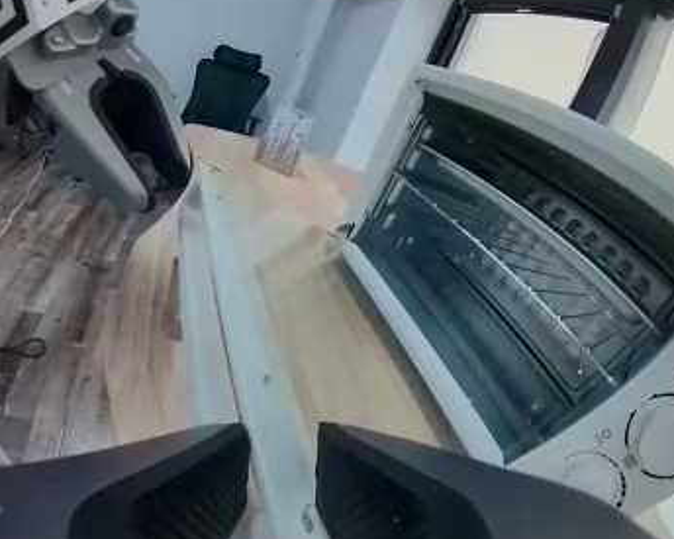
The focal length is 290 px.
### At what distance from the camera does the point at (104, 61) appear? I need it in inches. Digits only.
5

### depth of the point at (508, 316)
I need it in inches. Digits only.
18

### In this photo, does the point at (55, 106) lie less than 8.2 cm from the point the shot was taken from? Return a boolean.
false

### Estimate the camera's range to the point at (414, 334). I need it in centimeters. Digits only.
31

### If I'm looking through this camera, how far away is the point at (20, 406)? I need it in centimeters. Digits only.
51

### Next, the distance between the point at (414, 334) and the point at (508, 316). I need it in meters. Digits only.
0.24

